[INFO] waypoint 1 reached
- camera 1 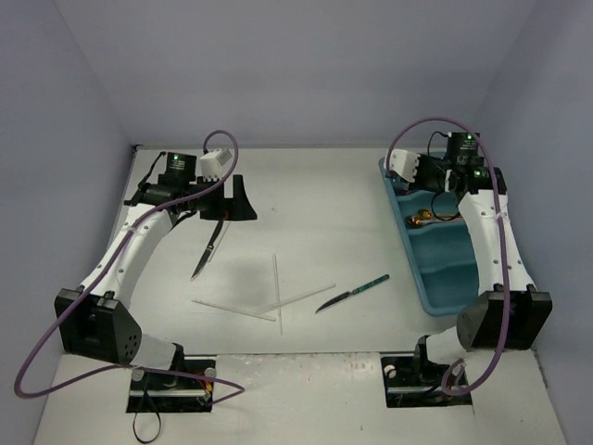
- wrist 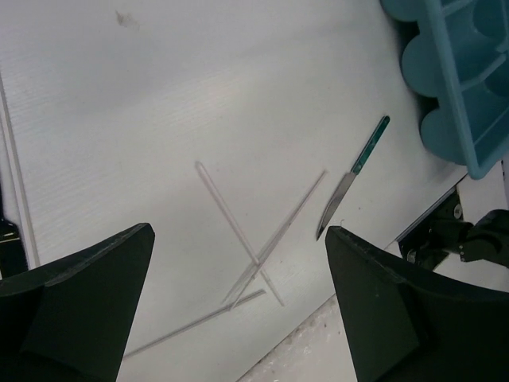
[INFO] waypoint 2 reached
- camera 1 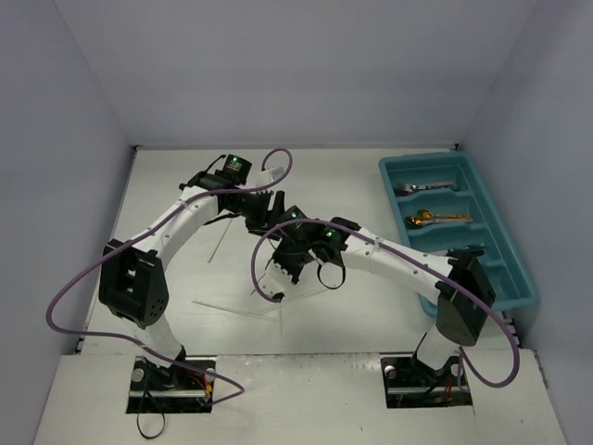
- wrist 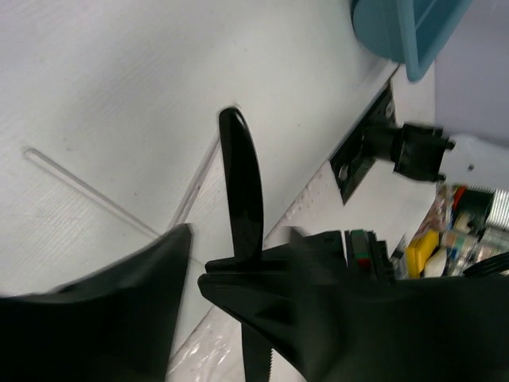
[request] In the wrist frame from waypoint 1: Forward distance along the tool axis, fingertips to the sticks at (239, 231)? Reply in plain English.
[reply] The forward distance from the fingertips along the gripper's axis to the sticks at (239, 231) is 13 cm.
